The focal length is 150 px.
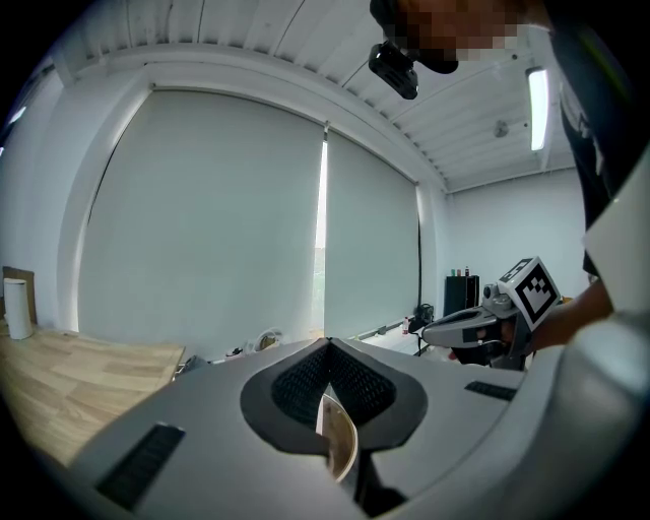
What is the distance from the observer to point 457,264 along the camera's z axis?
235.1 centimetres

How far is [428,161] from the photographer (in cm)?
187.2

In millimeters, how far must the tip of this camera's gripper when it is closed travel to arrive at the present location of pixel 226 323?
1023

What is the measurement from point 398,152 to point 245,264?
85.18 inches

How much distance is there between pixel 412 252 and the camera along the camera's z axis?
1.980m

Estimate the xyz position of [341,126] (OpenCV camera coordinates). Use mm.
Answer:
(151, -1423, 1286)

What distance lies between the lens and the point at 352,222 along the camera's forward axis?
4.473ft

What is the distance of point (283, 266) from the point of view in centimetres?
106.1

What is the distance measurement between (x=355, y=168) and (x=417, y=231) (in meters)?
1.370

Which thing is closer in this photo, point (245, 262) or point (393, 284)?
point (245, 262)

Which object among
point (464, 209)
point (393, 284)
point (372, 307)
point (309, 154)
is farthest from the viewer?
point (464, 209)

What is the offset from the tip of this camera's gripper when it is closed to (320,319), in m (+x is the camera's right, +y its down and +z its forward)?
(-0.063, 0.405, 1.062)

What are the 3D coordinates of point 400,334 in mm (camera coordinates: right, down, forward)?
(833, 827, 1546)

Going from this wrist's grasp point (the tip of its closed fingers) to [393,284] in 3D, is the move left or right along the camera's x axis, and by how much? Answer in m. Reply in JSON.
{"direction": "right", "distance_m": 0.764}

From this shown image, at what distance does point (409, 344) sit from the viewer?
4.823ft

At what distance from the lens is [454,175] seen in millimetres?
2110

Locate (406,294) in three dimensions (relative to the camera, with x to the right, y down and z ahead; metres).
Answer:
(1.047, 0.423, 1.863)

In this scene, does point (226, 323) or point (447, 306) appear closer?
point (226, 323)

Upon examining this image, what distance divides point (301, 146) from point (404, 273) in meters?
1.824

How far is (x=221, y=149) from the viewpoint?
2.643 feet

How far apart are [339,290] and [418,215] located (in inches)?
73.86

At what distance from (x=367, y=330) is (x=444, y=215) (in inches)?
94.76

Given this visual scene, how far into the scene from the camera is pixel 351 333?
1.323 meters

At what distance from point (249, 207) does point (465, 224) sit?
3367 mm

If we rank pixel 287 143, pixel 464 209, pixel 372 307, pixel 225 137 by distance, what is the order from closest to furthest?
pixel 225 137
pixel 287 143
pixel 372 307
pixel 464 209

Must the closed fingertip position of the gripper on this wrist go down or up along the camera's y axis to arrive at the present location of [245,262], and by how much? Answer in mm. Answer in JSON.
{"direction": "up", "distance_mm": 50}

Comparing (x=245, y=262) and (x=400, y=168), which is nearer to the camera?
(x=245, y=262)
